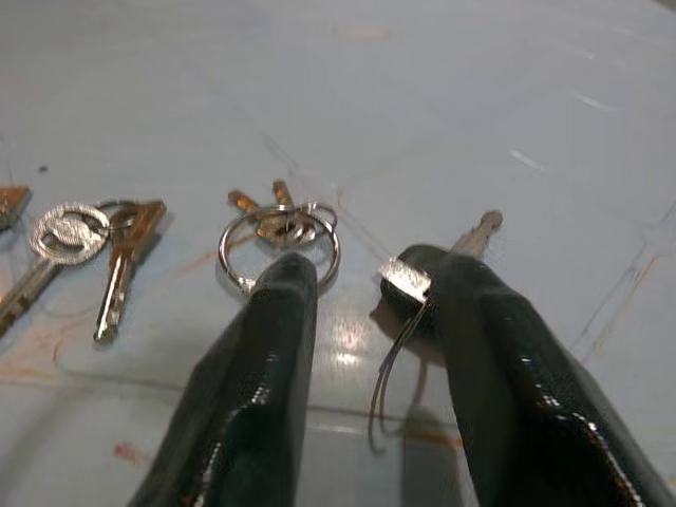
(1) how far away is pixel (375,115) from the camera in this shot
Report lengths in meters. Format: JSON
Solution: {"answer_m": 0.227}
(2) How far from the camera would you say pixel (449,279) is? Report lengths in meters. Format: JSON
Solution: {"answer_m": 0.095}
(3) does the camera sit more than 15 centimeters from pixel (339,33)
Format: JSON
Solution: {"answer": true}
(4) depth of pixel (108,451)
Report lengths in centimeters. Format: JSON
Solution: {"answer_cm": 9.9}
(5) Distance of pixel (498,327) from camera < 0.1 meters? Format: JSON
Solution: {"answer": true}
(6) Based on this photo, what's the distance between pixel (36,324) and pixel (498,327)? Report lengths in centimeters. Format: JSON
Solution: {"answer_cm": 12.4}
